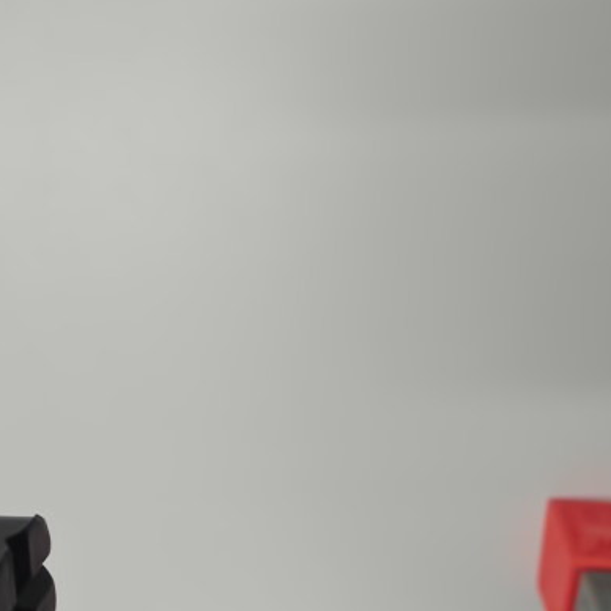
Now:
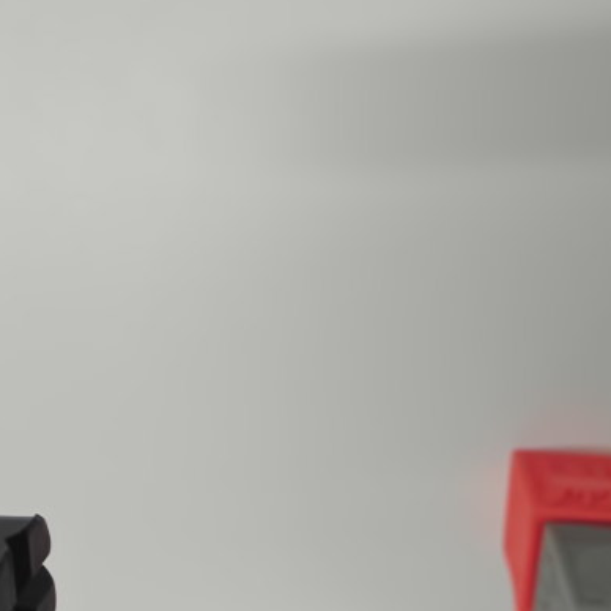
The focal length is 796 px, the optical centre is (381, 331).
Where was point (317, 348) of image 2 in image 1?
[375, 408]
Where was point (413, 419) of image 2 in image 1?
[460, 471]
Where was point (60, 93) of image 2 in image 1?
[157, 187]
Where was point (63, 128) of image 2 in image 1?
[158, 217]
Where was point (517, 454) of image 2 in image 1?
[552, 502]
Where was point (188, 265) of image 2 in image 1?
[263, 335]
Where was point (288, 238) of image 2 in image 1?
[354, 313]
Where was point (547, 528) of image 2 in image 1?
[583, 575]
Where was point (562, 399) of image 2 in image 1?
[595, 455]
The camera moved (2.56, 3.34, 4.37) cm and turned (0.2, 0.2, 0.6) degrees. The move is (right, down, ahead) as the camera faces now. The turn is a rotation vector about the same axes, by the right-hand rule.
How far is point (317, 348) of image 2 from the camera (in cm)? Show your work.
Match in image 1: (375, 408)
Lens distortion: small
Corrected for the turn = (375, 408) rotated by (-0.2, -0.2, -0.6) degrees = (373, 411)
Shift in y = 411 - 348 = 63 px
Pixels from centre = 411 - 331 = 80 px
Depth = (focal length * move down - pixels from centre * move ahead) / shift = (796 * 3.34 - 80 * 4.37) / 63 = (2658.64 - 349.6) / 63 = 2309.04 / 63 = 36.7 cm
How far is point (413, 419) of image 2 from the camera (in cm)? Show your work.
Match in image 1: (460, 471)
Lens distortion: small
Corrected for the turn = (460, 471) rotated by (-0.2, -0.2, -0.6) degrees = (459, 473)
Shift in y = 473 - 419 = 54 px
Pixels from centre = 473 - 331 = 142 px
Depth = (focal length * move down - pixels from centre * move ahead) / shift = (796 * 3.34 - 142 * 4.37) / 54 = (2658.64 - 620.54) / 54 = 2038.1 / 54 = 37.7 cm
